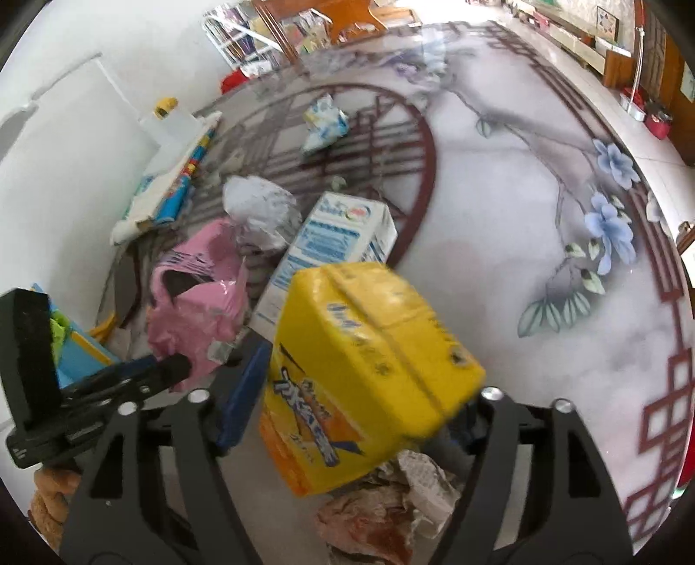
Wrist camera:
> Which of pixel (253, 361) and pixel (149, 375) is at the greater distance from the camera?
pixel (149, 375)
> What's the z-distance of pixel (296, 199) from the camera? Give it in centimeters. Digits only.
25.2
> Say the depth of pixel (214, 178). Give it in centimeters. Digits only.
34.6
